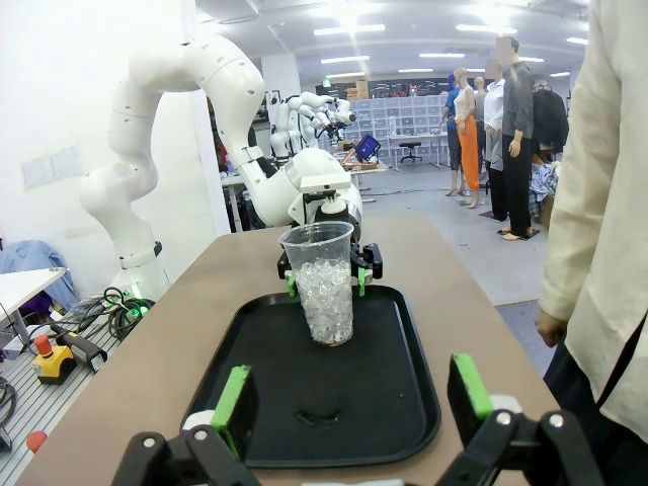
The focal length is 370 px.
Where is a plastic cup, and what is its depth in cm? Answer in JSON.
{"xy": [318, 247], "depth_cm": 40.6}
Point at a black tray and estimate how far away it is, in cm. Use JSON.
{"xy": [366, 390], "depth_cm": 36.4}
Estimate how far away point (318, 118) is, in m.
3.023
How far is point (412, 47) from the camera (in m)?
5.267
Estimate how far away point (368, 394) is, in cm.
35.8
